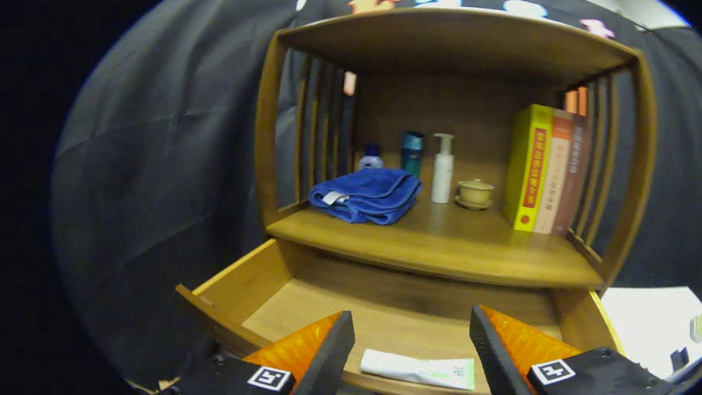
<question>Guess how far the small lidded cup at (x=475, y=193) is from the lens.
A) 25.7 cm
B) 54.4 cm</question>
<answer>B)</answer>
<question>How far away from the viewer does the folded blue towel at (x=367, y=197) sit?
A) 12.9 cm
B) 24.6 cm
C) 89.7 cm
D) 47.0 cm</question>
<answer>D)</answer>
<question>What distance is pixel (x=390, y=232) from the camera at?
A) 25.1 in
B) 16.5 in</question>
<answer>B)</answer>
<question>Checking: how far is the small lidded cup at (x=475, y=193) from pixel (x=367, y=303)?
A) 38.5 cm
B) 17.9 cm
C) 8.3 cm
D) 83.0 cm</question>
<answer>A)</answer>
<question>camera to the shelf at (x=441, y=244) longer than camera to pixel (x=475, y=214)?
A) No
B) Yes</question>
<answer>A)</answer>
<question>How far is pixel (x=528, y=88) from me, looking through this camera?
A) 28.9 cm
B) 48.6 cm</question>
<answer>B)</answer>
